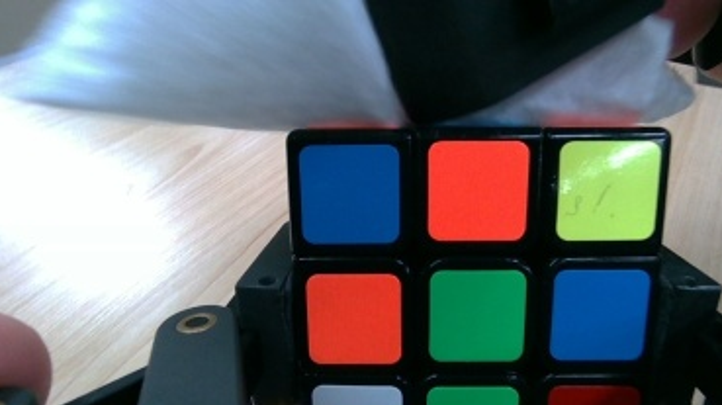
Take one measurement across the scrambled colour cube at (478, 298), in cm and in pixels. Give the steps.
True span ≈ 5.9 cm
Opposite edges: (294, 298), (654, 298)
Span in the image = 654 - 294 = 360 px
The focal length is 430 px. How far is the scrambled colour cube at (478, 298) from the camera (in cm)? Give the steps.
Depth = focal length * true span / span in the image = 430 * 5.9 / 360 = 7.0 cm
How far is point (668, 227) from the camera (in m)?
0.227
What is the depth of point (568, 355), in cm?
6.9
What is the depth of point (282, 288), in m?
0.072
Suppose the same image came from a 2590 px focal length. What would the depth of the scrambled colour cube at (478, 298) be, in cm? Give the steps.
Depth = focal length * true span / span in the image = 2590 * 5.9 / 360 = 42.4 cm
